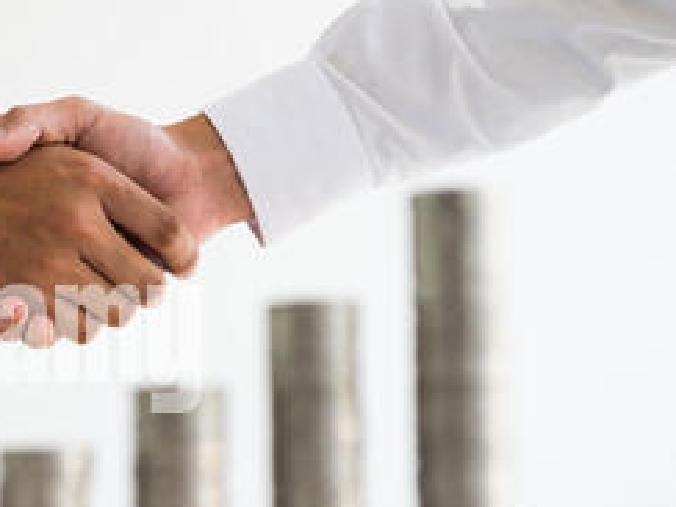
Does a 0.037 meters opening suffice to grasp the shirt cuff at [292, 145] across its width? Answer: Nope.
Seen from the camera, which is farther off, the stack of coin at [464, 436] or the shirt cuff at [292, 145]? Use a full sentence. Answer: From the camera's viewpoint, the farther of the stack of coin at [464, 436] and the shirt cuff at [292, 145] is the shirt cuff.
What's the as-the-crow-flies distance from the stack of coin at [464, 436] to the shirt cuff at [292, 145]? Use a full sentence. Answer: The distance of the stack of coin at [464, 436] from the shirt cuff at [292, 145] is about 51.2 centimeters.
